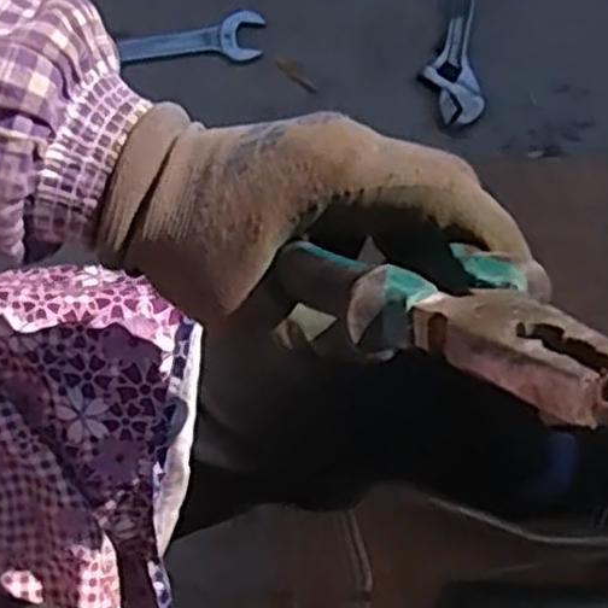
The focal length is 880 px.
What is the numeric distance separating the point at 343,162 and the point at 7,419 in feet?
0.765

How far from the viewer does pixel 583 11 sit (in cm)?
105.9

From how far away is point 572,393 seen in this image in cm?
19.4

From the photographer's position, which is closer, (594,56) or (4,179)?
(4,179)

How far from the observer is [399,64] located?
40.19 inches

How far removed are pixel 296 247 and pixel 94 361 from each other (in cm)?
18.9

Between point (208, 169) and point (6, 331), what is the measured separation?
0.195 metres

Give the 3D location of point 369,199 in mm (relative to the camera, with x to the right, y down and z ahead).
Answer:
(22, -35, 299)

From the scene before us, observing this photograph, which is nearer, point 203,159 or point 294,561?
point 203,159

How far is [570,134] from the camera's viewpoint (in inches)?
40.84

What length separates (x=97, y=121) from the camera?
1.033 ft

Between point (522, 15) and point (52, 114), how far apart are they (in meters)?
0.864

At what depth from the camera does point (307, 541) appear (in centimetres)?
87.0

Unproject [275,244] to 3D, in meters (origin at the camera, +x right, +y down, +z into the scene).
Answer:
(-0.010, -0.021, 0.304)

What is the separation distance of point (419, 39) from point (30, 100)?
31.61 inches

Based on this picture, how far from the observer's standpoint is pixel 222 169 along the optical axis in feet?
0.998

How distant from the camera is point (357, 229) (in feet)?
0.992

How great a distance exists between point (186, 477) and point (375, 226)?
21.3 cm

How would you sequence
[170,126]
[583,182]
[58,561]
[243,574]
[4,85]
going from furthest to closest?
[583,182], [243,574], [58,561], [170,126], [4,85]

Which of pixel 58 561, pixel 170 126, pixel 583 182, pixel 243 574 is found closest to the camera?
pixel 170 126

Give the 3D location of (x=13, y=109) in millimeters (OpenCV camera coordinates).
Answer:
(-98, -66, 290)

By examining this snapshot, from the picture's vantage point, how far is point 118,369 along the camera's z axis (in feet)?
1.491
